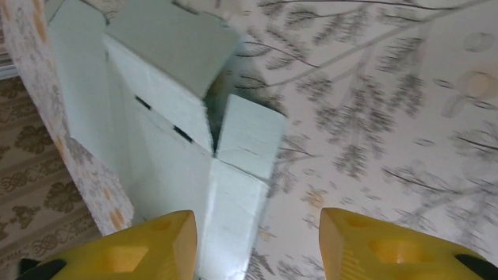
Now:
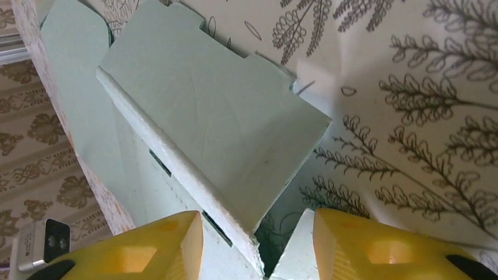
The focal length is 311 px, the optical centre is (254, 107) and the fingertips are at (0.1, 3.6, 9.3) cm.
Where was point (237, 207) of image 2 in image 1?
[194, 88]
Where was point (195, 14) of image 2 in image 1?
out of view
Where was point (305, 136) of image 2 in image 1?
[228, 41]
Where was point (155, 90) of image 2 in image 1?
[143, 39]
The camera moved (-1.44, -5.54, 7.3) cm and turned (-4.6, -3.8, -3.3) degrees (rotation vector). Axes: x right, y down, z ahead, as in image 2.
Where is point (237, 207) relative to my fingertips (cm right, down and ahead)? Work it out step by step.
In image 1: (194, 88)
Lens distortion: small
Without the rotation = (194, 88) rotated by (4.6, 3.8, 3.3) degrees = (217, 60)
Disparity in y = 60 - 207 = -147 px
Pixels from centre = 60 - 107 = -47 px
Depth = (focal length * move down - pixels from centre * move ahead) / disparity = (311 * (-5.54) - (-47) * 7.3) / (-147) = (-1722.94 - (-343.1)) / (-147) = -1379.84 / (-147) = 9.4 cm
Right of the camera = (x - centre x) * depth / focal length = (237 - 254) * 9.4 / 311 = -0.5 cm
Down from the camera = (y - centre y) * depth / focal length = (207 - 107) * 9.4 / 311 = 3.0 cm
From the fingertips = (right, down, depth) - fingertips = (-0.5, 3.0, 9.4) - (0.1, 3.6, 9.3) = (-0.6, -0.6, 0.1) cm
Between the fingers? yes
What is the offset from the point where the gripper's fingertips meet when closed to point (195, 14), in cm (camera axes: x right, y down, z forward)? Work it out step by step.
In image 1: out of view, so can't triangulate
Estimated depth ~ 11.5 cm
Right of the camera = (x - centre x) * depth / focal length = (195 - 254) * 11.5 / 311 = -2.2 cm
Down from the camera = (y - centre y) * depth / focal length = (14 - 107) * 11.5 / 311 = -3.4 cm
From the fingertips = (right, down, depth) - fingertips = (-2.2, -3.4, 11.5) - (0.1, 3.6, 9.3) = (-2.3, -7.0, 2.2) cm
Between the fingers? no
